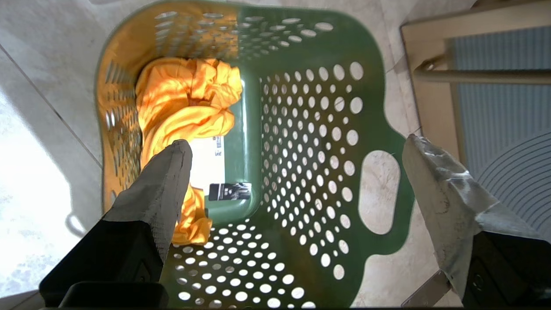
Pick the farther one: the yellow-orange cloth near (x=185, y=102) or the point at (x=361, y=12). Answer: point at (x=361, y=12)
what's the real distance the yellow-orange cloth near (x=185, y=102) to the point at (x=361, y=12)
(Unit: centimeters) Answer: 51.3
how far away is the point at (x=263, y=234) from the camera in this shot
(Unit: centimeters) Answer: 58.8
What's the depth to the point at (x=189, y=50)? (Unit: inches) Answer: 18.9
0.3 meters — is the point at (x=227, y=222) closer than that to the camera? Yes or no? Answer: no
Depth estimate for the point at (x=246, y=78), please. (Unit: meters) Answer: 0.593
